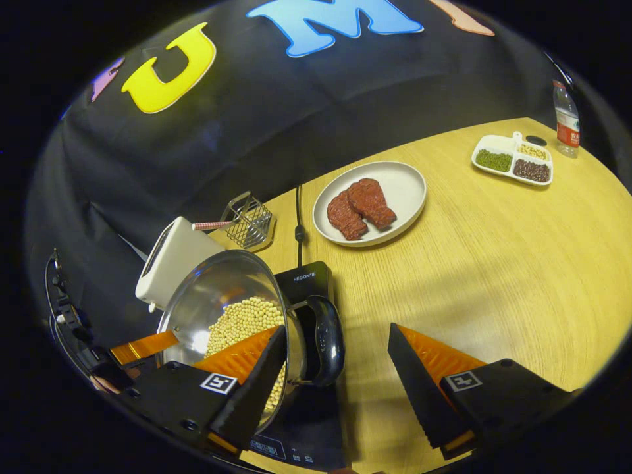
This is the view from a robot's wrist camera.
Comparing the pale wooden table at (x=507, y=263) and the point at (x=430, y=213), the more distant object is the point at (x=430, y=213).
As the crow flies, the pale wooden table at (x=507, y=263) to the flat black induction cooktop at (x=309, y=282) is 9.6 inches.
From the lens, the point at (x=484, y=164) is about 10.2 inches away.
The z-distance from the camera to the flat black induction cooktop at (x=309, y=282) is 9.7 inches.
